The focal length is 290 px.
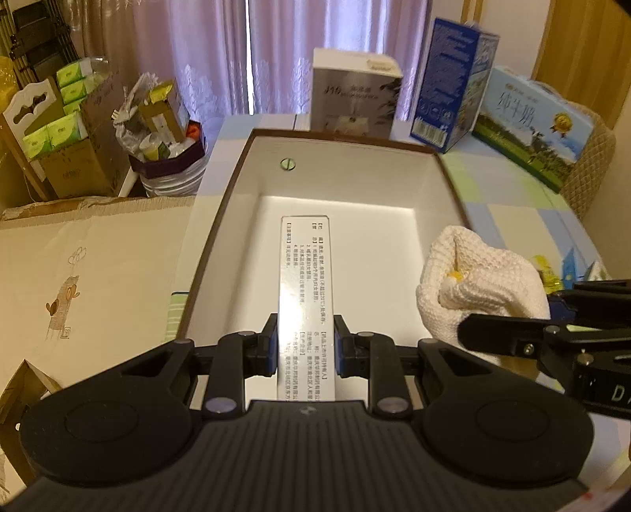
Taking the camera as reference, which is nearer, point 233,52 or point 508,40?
point 508,40

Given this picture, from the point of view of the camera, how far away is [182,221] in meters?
0.762

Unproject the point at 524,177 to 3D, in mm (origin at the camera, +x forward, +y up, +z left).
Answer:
(529, 170, -498)

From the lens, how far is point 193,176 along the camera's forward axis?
37.96 inches

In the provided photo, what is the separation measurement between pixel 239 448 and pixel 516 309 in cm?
12.6

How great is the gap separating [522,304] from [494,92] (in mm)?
646

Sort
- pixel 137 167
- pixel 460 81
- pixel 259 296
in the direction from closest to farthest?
1. pixel 259 296
2. pixel 460 81
3. pixel 137 167

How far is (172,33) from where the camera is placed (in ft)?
3.305

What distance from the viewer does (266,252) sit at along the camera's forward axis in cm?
37.1

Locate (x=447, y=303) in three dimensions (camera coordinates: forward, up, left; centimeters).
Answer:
(13.0, -2.6, -6.8)

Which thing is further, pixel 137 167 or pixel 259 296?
pixel 137 167

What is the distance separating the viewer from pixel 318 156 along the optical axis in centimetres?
37.3

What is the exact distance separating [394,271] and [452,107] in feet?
1.178

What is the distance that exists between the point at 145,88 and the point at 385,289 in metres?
1.028

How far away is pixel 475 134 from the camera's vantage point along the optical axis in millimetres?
607

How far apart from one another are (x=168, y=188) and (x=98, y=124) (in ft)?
1.179

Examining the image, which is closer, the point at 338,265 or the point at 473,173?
the point at 338,265

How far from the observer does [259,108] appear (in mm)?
1383

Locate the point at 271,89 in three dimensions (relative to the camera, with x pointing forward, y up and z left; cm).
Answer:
(131.2, 81.2, 18.6)

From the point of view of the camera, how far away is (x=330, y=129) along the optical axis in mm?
434

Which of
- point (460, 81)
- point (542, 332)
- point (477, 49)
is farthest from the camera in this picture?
point (460, 81)

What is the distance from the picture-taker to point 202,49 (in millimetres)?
1109

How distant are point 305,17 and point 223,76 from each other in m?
0.498
